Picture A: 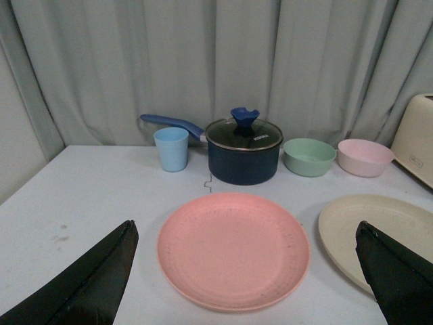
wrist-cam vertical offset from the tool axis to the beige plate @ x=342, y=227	Down 24.7 cm
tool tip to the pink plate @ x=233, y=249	34.9 cm
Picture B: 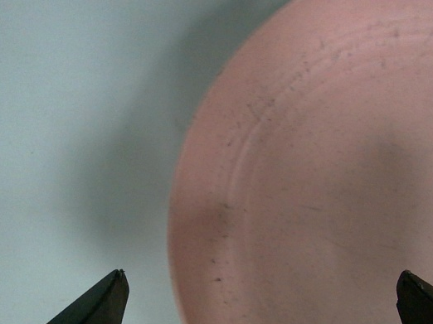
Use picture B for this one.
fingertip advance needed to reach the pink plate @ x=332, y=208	5.9 cm
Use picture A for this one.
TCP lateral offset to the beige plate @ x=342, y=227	Right 20.3 cm
